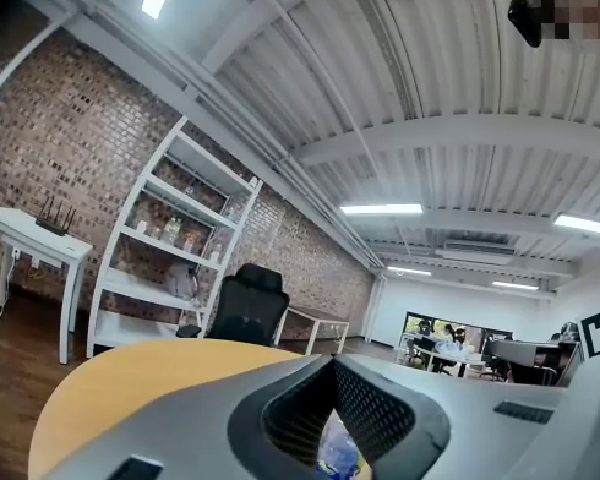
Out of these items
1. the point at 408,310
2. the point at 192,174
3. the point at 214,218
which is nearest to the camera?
the point at 214,218

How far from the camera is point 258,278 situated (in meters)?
1.21

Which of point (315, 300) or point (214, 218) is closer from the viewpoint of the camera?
point (214, 218)

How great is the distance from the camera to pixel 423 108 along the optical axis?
122.1 cm

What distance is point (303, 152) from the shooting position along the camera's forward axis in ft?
7.24

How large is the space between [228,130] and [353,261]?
3.61 meters

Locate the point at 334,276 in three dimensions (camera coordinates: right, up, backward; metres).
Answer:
(0.719, -0.756, -3.766)

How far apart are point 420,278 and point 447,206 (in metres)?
2.53

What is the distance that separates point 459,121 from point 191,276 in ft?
8.35

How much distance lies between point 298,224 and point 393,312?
3.65m

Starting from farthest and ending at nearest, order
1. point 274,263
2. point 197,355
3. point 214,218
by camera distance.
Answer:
point 274,263 → point 214,218 → point 197,355

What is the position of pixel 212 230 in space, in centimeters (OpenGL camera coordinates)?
(-95.1, 10.8, -198.0)

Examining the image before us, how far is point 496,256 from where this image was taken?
6.561ft

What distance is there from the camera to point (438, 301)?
367.9cm

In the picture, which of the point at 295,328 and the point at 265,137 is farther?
the point at 295,328

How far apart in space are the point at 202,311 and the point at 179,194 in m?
0.92

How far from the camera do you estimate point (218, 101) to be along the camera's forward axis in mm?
1534

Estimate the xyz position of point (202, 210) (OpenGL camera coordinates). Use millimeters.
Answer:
(-757, 239, -1401)

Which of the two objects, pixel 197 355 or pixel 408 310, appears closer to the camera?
pixel 197 355

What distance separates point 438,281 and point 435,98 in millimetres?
4045

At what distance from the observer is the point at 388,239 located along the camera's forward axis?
3849 mm

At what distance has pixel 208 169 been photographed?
1.57 m

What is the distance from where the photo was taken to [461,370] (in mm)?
1277
